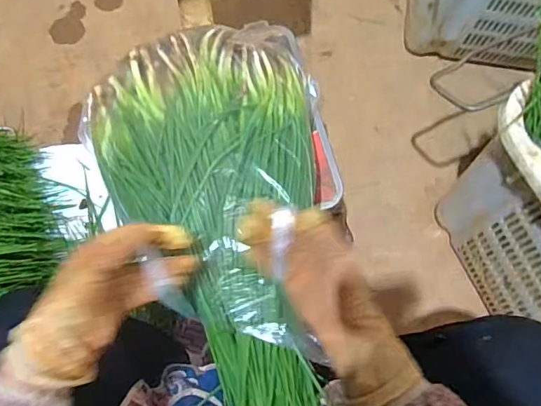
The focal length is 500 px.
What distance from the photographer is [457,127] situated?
1.054m

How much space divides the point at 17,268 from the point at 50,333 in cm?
50.6

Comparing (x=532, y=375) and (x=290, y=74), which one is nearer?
(x=532, y=375)

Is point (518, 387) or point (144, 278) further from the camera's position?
point (518, 387)

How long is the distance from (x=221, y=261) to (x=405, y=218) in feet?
1.940

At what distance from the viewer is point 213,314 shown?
19.01 inches

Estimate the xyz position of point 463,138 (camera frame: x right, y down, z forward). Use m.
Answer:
(0.380, -0.125, 1.048)

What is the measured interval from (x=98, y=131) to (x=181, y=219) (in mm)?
237

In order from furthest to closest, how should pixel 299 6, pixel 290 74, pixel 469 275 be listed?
pixel 299 6 → pixel 469 275 → pixel 290 74

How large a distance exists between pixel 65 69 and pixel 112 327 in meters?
0.851

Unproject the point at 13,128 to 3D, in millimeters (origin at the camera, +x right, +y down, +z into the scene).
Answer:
(-529, -151, 985)

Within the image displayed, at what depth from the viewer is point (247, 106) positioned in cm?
63.0

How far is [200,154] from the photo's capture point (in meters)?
0.561

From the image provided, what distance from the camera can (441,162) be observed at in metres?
1.041

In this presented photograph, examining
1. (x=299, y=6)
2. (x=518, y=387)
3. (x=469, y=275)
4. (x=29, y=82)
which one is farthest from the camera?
(x=299, y=6)

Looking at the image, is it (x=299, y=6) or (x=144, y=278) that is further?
(x=299, y=6)

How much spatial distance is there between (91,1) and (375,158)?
72.9 cm

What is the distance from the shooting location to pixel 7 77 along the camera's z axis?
1025 mm

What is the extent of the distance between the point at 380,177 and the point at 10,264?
27.64 inches

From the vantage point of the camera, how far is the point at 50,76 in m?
1.049

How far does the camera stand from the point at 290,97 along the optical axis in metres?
0.671

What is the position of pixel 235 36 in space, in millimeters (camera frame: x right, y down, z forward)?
(-53, -229, 706)

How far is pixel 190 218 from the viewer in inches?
20.58
